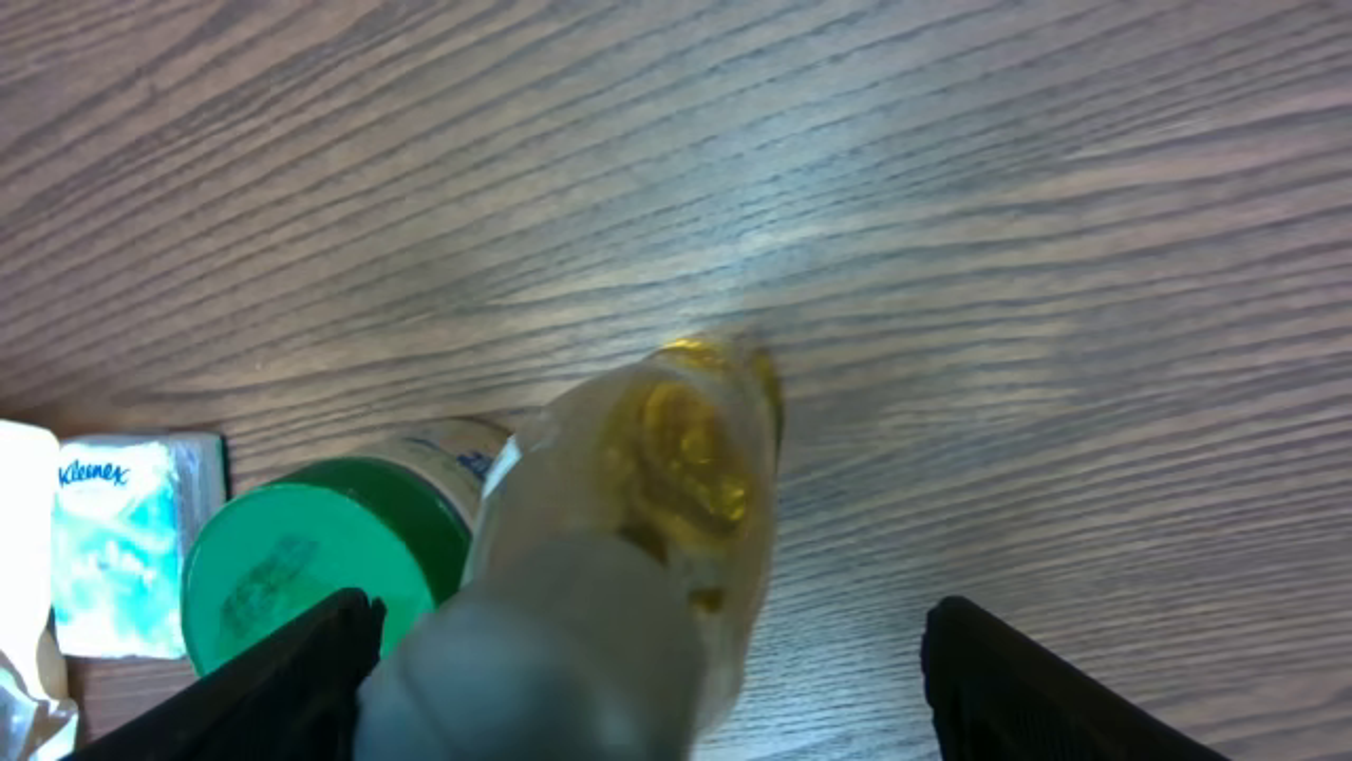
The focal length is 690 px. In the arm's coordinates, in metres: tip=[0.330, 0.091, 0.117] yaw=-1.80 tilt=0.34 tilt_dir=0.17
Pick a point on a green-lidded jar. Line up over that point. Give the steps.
Green-lidded jar: pixel (360, 525)
Where the gripper would land: (725, 443)
Error right in the picture ≈ -0.075 m
Error up in the picture ≈ -0.004 m
Picture right, in the arm's axes = (cos(yaw), sin(yaw)) = (cos(-1.80), sin(-1.80)) = (-0.227, -0.974)
Picture up, in the arm's axes = (-sin(yaw), cos(yaw)) = (0.974, -0.227)
Move = error right * picture right + error up * picture up = -0.075 * (-0.227, -0.974) + (-0.004) * (0.974, -0.227) = (0.013, 0.074) m
New position = tip + move = (0.330, 0.091) + (0.013, 0.074) = (0.343, 0.165) m
Length of the move = sqrt(0.013^2 + 0.074^2) = 0.075 m
Lined up to begin with (within 0.02 m)? 0.075 >= 0.02, so no
